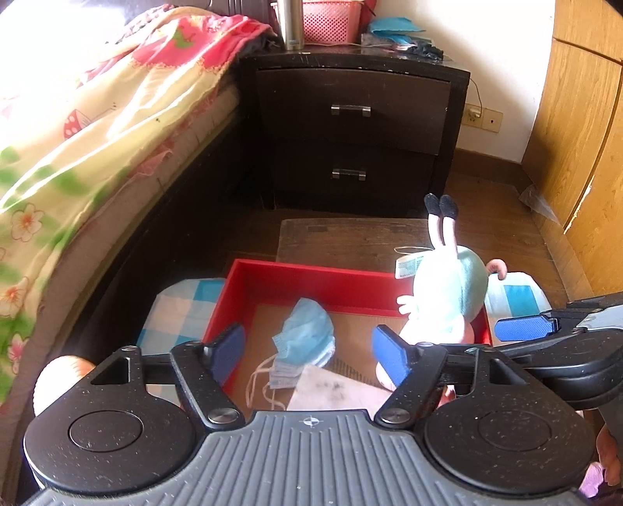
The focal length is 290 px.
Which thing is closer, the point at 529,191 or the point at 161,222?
the point at 161,222

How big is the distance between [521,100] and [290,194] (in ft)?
3.16

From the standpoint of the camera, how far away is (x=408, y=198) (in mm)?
776

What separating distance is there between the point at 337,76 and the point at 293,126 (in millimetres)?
175

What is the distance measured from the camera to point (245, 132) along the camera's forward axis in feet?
2.33

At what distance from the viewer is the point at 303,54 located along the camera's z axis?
1.768 ft

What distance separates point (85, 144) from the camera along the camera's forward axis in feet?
1.07

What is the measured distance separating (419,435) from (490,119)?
120.3cm

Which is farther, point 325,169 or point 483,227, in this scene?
point 483,227

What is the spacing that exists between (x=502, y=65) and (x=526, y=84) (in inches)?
4.77

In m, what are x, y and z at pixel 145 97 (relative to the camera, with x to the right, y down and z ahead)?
(-0.311, -0.314, 0.419)

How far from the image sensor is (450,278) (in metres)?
0.23

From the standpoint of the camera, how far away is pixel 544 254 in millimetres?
756

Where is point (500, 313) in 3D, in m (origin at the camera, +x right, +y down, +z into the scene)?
(0.263, 0.069, 0.338)

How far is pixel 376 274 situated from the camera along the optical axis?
0.31 meters

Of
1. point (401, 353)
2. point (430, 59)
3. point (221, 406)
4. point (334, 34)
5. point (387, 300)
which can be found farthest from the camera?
point (334, 34)

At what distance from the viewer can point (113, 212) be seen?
326 mm

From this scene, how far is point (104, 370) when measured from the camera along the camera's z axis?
7.2cm

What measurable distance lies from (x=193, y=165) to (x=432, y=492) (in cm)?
59.4

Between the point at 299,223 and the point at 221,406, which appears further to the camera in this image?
the point at 299,223

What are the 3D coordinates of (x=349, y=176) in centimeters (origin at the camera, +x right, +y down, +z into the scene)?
(10.7, -23.7, 76.7)

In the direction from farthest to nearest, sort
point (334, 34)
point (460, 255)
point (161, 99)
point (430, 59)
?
point (334, 34) → point (430, 59) → point (161, 99) → point (460, 255)

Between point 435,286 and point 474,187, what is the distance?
985 mm
